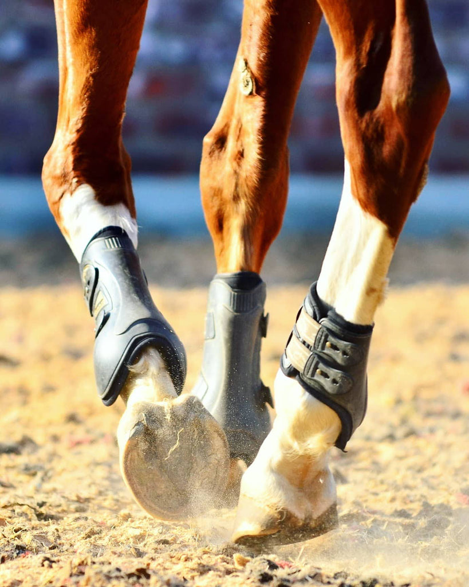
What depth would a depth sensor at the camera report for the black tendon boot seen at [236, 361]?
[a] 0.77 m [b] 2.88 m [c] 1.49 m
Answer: c
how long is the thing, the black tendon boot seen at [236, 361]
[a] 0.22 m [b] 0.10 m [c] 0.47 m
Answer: a
